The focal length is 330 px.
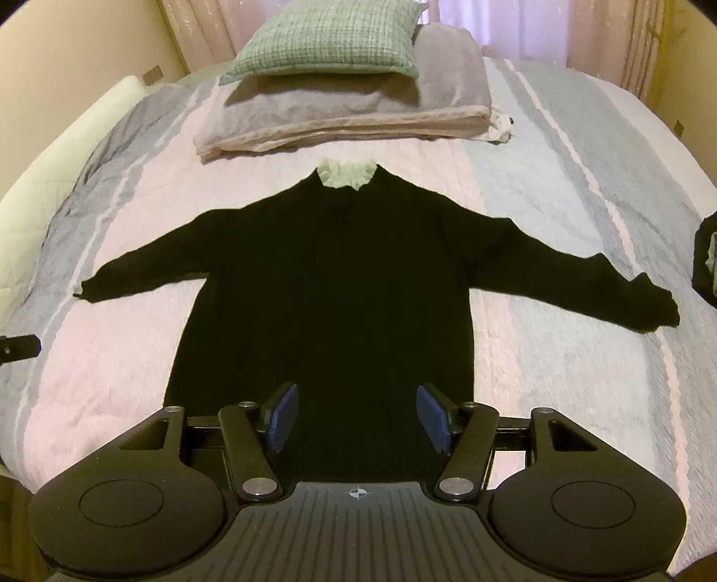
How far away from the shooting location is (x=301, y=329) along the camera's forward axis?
0.421 metres

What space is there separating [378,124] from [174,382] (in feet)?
2.122

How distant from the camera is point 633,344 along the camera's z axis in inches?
13.62

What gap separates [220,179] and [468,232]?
20.82 inches

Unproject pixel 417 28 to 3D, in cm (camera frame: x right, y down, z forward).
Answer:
(15.7, -67.4, 58.2)

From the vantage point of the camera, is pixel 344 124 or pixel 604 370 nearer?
pixel 604 370

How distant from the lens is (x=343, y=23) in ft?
1.796

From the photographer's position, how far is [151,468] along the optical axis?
55 millimetres

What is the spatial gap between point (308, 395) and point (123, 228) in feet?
1.995

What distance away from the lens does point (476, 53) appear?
57.4 centimetres

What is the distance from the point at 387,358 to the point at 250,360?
6.83 inches

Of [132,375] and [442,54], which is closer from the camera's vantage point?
[132,375]

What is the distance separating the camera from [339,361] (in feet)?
1.279

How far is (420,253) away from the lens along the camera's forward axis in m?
0.459

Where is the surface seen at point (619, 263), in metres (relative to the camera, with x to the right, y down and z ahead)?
(0.442, -0.072, 0.417)

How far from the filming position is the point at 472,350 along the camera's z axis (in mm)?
381

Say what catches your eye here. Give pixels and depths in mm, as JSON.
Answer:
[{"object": "bed", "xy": [559, 384], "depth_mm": 345}, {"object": "green pillow", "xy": [329, 38], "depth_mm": 552}]

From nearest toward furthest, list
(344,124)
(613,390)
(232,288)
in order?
1. (613,390)
2. (232,288)
3. (344,124)
